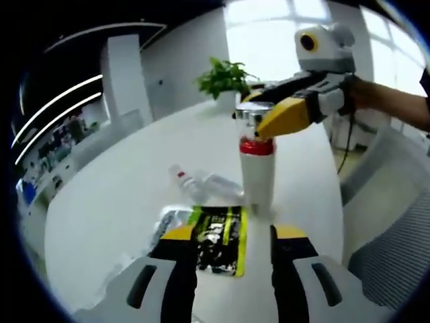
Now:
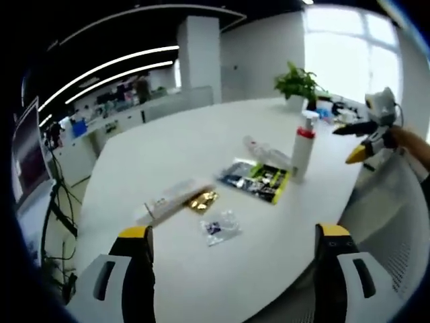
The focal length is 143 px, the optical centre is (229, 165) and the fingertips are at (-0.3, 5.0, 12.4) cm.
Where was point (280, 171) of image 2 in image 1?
[231, 210]
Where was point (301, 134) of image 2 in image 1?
[250, 152]
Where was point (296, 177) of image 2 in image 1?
[260, 215]
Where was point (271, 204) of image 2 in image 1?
[235, 277]
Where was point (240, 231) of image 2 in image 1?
out of view
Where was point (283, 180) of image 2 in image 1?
[241, 227]
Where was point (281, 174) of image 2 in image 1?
[234, 216]
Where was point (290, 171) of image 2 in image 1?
[247, 207]
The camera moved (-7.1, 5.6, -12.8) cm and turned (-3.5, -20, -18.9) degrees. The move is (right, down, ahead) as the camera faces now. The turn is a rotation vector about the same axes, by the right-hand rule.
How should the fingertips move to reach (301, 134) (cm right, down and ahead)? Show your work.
Match in image 1: (250, 152)
Lens distortion: too large to triangulate
Depth by eye ≈ 25.6 cm
Right of the camera ≈ 14.5 cm
Down from the camera ≈ -6.2 cm
From the fingertips = (right, down, depth) - fingertips = (14.5, -6.2, 25.6) - (-0.3, 5.0, 12.4) = (14.8, -11.2, 13.2) cm
Would closing now pinch that exact spot? no
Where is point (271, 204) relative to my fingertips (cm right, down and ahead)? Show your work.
Match in image 1: (235, 277)
Lens distortion: too large to triangulate
Depth by eye ≈ 27.2 cm
Right of the camera ≈ 8.5 cm
Down from the camera ≈ 7.7 cm
From the fingertips = (right, down, depth) - fingertips = (8.5, 7.7, 27.2) - (-0.3, 5.0, 12.4) = (8.8, 2.7, 14.8) cm
Would closing now pinch that exact spot? no
